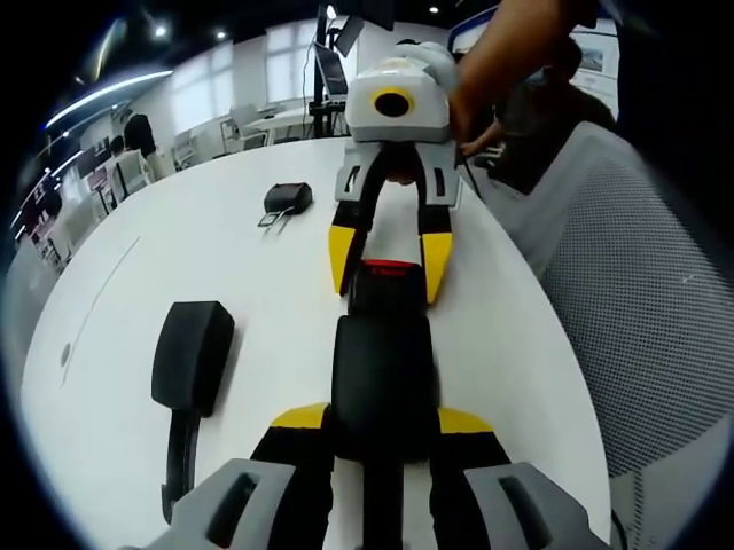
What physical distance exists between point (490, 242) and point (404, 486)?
0.225 metres

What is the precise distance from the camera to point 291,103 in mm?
2672

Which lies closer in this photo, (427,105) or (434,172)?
(427,105)

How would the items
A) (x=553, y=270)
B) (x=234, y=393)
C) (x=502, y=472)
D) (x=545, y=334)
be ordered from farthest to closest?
(x=553, y=270) → (x=545, y=334) → (x=234, y=393) → (x=502, y=472)

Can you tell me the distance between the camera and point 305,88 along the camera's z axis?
8.408 ft

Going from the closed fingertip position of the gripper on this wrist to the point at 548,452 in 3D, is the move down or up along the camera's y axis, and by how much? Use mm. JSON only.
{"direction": "down", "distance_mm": 39}

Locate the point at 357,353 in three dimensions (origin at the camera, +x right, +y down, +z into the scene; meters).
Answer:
(-0.009, 0.029, 0.110)

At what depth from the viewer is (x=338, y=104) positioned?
577 mm

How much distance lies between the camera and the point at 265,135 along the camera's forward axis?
5.133ft

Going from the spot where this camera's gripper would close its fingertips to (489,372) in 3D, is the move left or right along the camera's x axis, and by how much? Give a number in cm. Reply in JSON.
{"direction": "right", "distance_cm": 6.6}

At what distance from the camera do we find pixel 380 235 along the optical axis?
226 millimetres

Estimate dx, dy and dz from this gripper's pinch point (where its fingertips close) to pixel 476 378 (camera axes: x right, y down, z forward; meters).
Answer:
(0.057, -0.005, 0.017)

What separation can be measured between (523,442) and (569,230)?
20.4 centimetres

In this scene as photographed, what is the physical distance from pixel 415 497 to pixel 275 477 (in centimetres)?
8.0

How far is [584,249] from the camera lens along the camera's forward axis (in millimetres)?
169

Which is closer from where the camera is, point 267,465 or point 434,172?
point 267,465

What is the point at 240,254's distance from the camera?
0.206 meters

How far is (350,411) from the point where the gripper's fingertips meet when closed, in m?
0.027

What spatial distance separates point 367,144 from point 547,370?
226 mm

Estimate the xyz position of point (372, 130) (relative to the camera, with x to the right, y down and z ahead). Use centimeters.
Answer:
(-0.4, -12.7, 16.1)

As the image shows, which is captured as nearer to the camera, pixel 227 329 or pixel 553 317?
pixel 227 329

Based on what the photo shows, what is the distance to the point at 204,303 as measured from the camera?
0.127 meters

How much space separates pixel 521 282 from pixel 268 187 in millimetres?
351

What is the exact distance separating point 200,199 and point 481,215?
0.434 meters

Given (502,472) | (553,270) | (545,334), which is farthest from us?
(553,270)

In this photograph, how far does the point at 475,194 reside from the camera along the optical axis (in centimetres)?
31.0

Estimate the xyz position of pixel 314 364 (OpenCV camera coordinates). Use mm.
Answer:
(-38, 44, 138)
